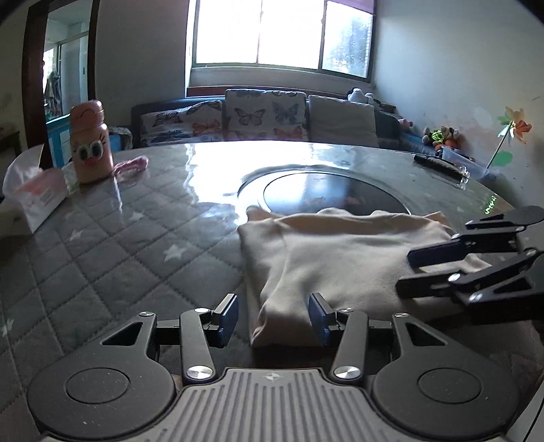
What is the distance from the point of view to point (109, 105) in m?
1.494

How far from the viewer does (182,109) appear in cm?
153.3

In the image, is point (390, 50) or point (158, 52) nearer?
point (158, 52)

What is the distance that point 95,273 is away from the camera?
0.198 m

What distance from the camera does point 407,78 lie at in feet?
6.310

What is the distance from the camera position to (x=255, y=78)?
2.188 meters

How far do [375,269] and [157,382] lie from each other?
0.614ft

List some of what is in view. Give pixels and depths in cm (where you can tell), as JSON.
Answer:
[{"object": "black round inset", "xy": [326, 193], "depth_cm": 38.1}, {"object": "tissue box", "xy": [34, 197]}, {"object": "cream garment", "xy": [340, 258], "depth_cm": 21.2}, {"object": "pink cord", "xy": [133, 165]}]

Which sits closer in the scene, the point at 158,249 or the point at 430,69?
the point at 158,249

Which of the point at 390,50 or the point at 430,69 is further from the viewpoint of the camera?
the point at 390,50

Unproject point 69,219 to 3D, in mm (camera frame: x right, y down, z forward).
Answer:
(-289, -28, 269)

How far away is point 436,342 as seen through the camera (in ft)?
0.225

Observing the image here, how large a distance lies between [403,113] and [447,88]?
2.144ft

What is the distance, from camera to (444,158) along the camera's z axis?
147.2 cm

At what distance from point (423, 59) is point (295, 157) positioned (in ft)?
7.635

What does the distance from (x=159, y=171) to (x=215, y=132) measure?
137.6 centimetres

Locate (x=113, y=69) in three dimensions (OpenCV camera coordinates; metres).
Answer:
(-1.265, -1.337, 1.343)

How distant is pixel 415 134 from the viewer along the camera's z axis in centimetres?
201.1
